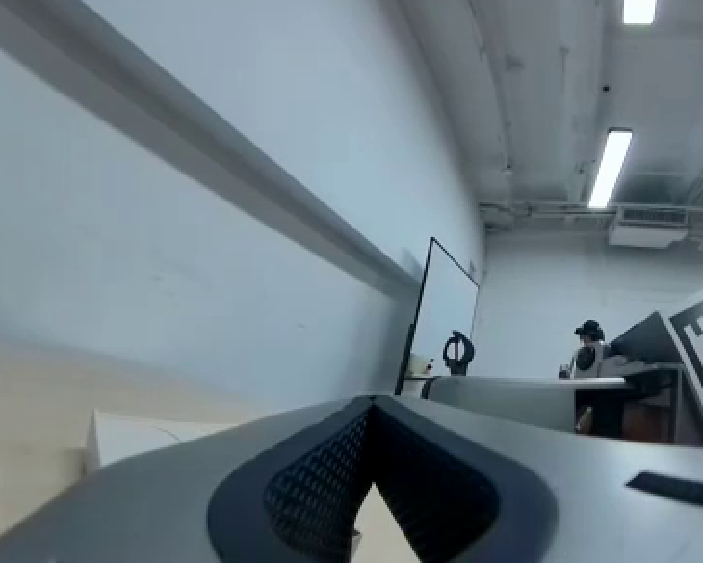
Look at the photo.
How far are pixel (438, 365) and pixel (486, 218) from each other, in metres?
2.984
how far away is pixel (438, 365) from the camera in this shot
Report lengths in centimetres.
168.8
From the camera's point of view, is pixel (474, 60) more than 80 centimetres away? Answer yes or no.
Yes.
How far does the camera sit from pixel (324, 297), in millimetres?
1452
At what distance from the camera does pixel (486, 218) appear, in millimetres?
3886
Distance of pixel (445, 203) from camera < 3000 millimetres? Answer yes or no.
Yes.
